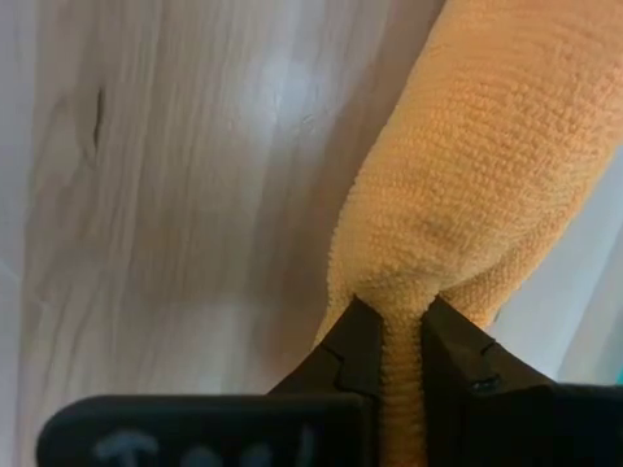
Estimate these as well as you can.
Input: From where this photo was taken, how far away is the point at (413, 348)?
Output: 8.8cm
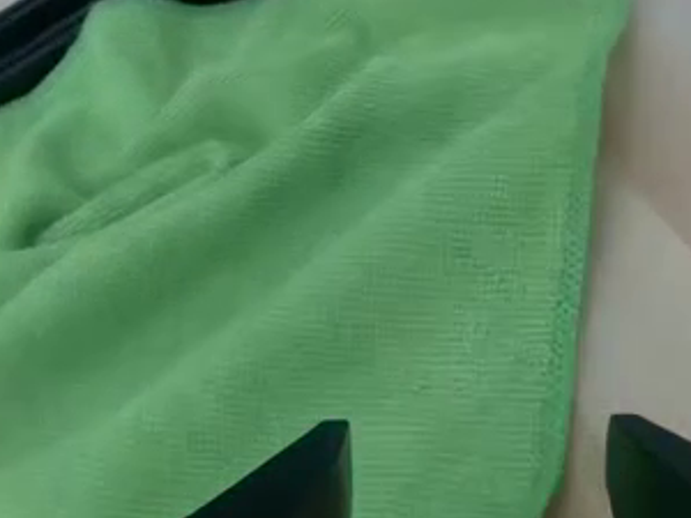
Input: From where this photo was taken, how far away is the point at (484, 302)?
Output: 16.2cm
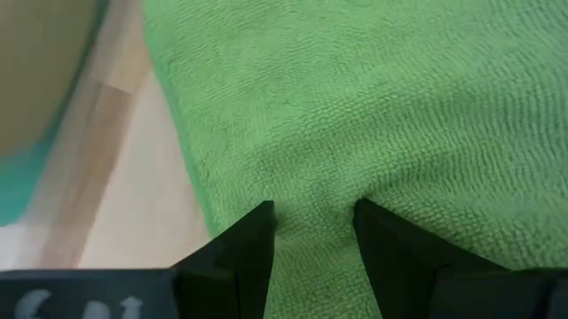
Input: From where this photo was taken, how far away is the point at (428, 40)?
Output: 10.3cm
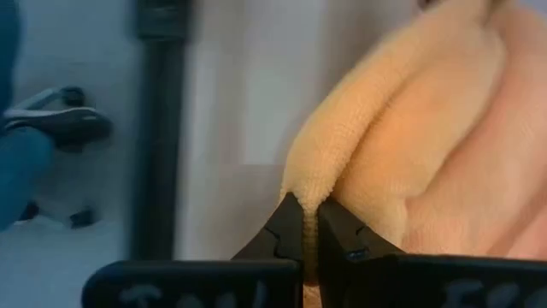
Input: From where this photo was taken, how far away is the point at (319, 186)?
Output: 9.2cm
